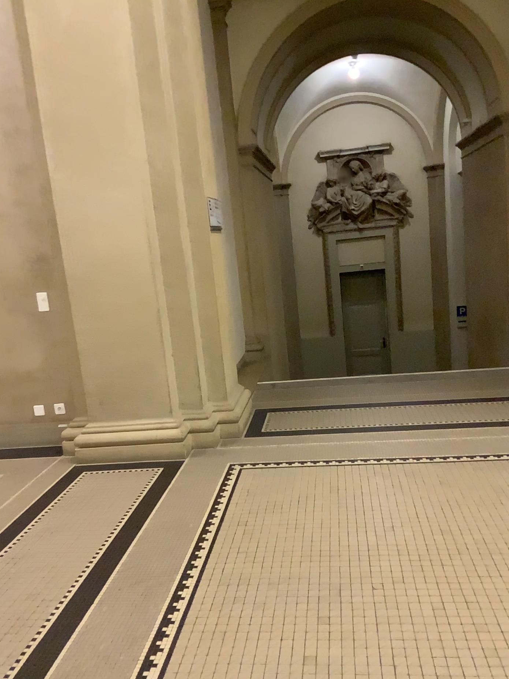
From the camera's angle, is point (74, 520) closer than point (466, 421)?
Yes

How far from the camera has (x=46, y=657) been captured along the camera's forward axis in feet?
7.22

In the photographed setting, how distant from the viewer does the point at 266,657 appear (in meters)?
2.09

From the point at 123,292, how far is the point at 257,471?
5.03ft

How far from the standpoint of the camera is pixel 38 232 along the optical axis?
14.6ft

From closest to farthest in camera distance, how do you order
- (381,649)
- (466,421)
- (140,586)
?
(381,649)
(140,586)
(466,421)

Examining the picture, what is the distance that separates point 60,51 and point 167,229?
4.37 ft

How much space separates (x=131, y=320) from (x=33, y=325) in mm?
998

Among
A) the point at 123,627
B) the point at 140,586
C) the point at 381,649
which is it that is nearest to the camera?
the point at 381,649

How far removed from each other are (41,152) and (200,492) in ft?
8.69

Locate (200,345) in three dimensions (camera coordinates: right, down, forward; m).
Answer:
(-0.41, 0.04, 4.42)

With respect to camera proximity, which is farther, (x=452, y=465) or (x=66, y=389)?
(x=66, y=389)

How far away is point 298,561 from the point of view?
2.67m

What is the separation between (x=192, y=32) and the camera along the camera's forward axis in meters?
4.13

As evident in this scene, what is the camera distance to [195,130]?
4.27m

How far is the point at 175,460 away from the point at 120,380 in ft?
2.27

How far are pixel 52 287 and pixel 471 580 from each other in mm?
3484

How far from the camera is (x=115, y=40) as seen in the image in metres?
3.83

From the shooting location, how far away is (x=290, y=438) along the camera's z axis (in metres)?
4.31

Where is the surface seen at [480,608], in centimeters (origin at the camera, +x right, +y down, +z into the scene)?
(86, 103, 223)

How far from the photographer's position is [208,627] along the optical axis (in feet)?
7.48

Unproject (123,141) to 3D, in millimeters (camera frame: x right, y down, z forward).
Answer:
(-880, -1326, 3904)

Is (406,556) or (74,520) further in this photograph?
(74,520)
